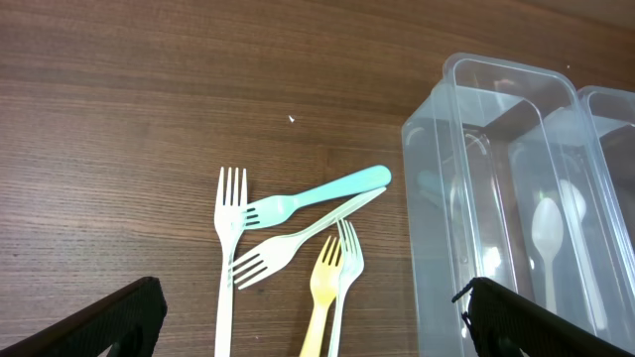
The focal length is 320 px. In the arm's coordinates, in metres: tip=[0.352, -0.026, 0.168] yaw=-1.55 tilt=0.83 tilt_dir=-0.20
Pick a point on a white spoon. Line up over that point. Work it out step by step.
White spoon: pixel (548, 231)
Going straight down, the gripper lands at: (262, 294)
Gap right in the picture ≈ 0.272 m
Gap up in the picture ≈ 0.058 m
Picture right, in the arm's axes = (cos(yaw), sin(yaw)) = (cos(-1.55), sin(-1.55)) = (0.021, -1.000)
Picture up, in the arm's axes = (-sin(yaw), cos(yaw)) = (1.000, 0.021)
Move = gap right × picture right + gap up × picture up = 0.272 × (0.021, -1.000) + 0.058 × (1.000, 0.021) = (0.064, -0.271) m
New position = tip + move = (0.352, -0.026) + (0.064, -0.271) = (0.416, -0.297) m
Distance to move = √(0.064² + (-0.271)²) = 0.278 m
Already lined up (within 0.02 m)? 0.278 ≥ 0.02, so no
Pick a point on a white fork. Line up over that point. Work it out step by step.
White fork: pixel (228, 216)
Going straight down, the gripper lands at: (262, 294)
Gap right in the picture ≈ -0.033 m
Gap up in the picture ≈ 0.062 m
Picture right, in the arm's axes = (cos(yaw), sin(yaw)) = (cos(-1.55), sin(-1.55)) = (0.021, -1.000)
Picture up, in the arm's axes = (-sin(yaw), cos(yaw)) = (1.000, 0.021)
Move = gap right × picture right + gap up × picture up = -0.033 × (0.021, -1.000) + 0.062 × (1.000, 0.021) = (0.061, 0.034) m
New position = tip + move = (0.352, -0.026) + (0.061, 0.034) = (0.413, 0.008) m
Distance to move = √(0.061² + 0.034²) = 0.070 m
Already lined up (within 0.02 m)? 0.070 ≥ 0.02, so no
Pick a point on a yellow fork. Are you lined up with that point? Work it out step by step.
Yellow fork: pixel (324, 277)
Going straight down, the gripper lands at: (262, 294)
Gap right in the picture ≈ 0.051 m
Gap up in the picture ≈ 0.014 m
Picture right, in the arm's axes = (cos(yaw), sin(yaw)) = (cos(-1.55), sin(-1.55)) = (0.021, -1.000)
Picture up, in the arm's axes = (-sin(yaw), cos(yaw)) = (1.000, 0.021)
Move = gap right × picture right + gap up × picture up = 0.051 × (0.021, -1.000) + 0.014 × (1.000, 0.021) = (0.015, -0.051) m
New position = tip + move = (0.352, -0.026) + (0.015, -0.051) = (0.367, -0.077) m
Distance to move = √(0.015² + (-0.051)²) = 0.053 m
Lined up (within 0.02 m)? 0.053 ≥ 0.02, so no
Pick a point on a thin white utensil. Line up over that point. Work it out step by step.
Thin white utensil: pixel (265, 259)
Going straight down, the gripper lands at: (262, 294)
Gap right in the picture ≈ 0.001 m
Gap up in the picture ≈ 0.027 m
Picture right, in the arm's axes = (cos(yaw), sin(yaw)) = (cos(-1.55), sin(-1.55)) = (0.021, -1.000)
Picture up, in the arm's axes = (-sin(yaw), cos(yaw)) = (1.000, 0.021)
Move = gap right × picture right + gap up × picture up = 0.001 × (0.021, -1.000) + 0.027 × (1.000, 0.021) = (0.027, 0.000) m
New position = tip + move = (0.352, -0.026) + (0.027, 0.000) = (0.379, -0.026) m
Distance to move = √(0.027² + 0.000²) = 0.027 m
Already lined up (within 0.02 m)? 0.027 ≥ 0.02, so no
